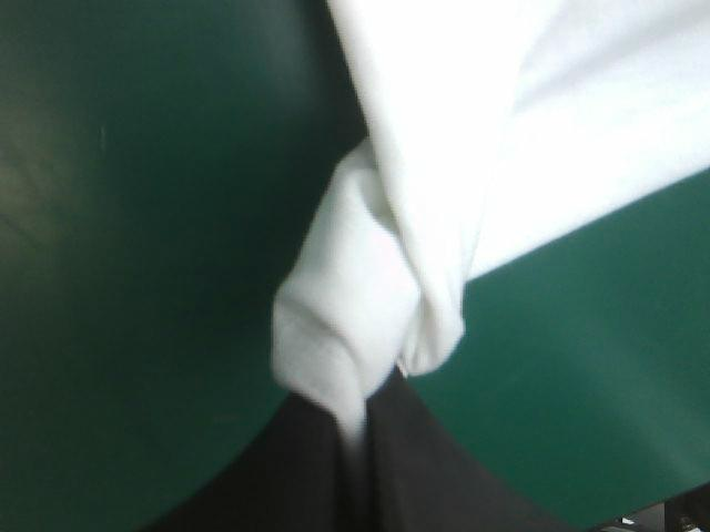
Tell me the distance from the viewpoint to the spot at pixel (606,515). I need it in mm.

about 228 mm

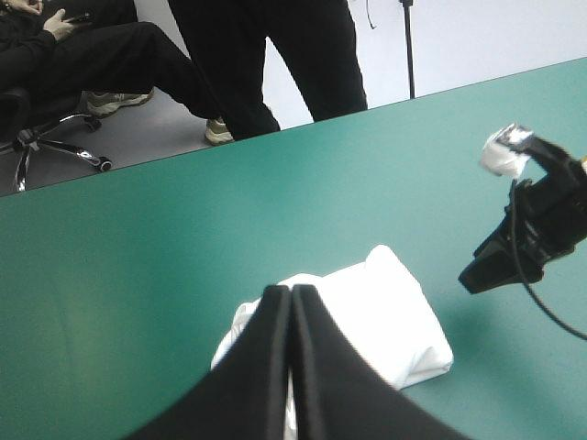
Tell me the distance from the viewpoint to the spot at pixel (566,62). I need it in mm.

about 792 mm

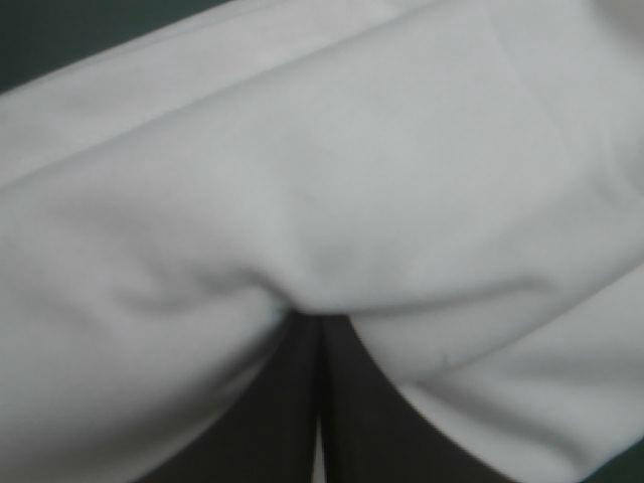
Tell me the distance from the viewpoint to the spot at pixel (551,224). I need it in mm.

about 120 mm

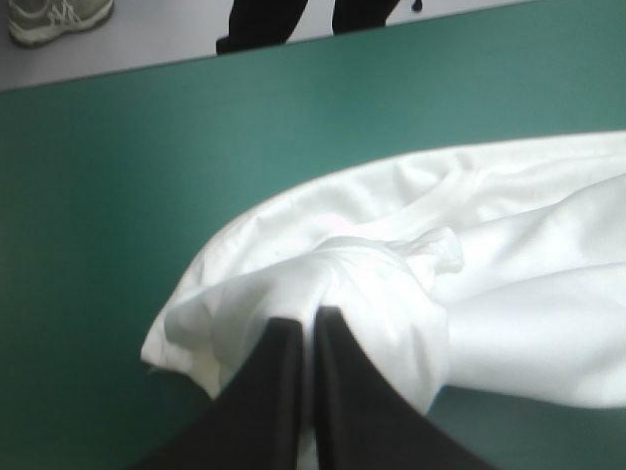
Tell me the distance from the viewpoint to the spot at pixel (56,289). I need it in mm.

about 349 mm

